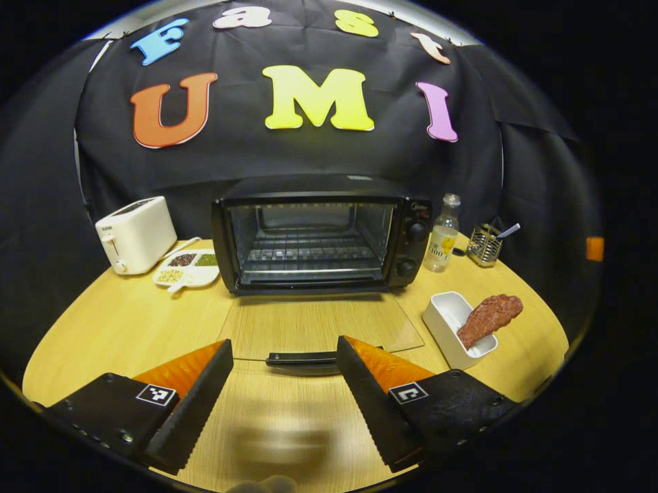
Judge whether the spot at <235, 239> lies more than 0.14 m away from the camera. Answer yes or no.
yes

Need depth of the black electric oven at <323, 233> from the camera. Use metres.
Close to 0.509 m.

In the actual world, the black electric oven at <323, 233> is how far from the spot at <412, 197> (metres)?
I'd say 0.252 m.

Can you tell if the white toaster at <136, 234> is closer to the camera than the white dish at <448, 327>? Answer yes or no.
no

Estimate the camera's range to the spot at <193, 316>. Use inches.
Approximately 11.3 in.

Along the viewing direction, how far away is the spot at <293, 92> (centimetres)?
The depth is 49.7 cm.

